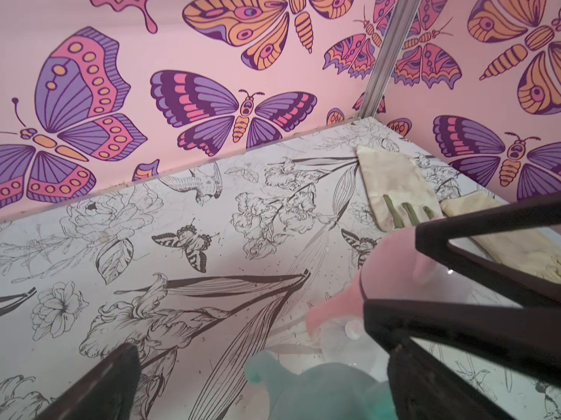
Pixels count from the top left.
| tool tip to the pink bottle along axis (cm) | 7.5 |
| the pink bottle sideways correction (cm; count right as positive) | 8.8 |
